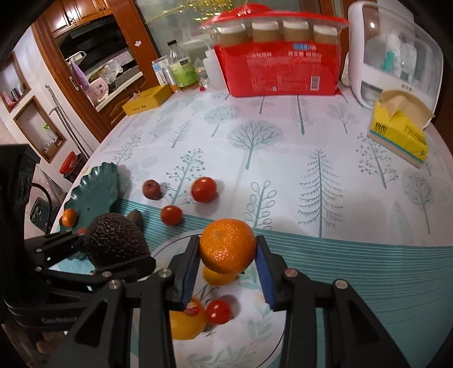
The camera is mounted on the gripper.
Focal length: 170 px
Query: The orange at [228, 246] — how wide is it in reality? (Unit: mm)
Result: Around 35 mm, I'd say.
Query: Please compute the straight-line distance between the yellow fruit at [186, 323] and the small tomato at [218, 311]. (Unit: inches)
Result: Somewhere around 1.3 in.
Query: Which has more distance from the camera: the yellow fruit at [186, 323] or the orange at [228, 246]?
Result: The yellow fruit, I'd say.
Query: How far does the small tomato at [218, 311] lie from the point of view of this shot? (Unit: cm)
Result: It's roughly 13.8 cm from the lens.
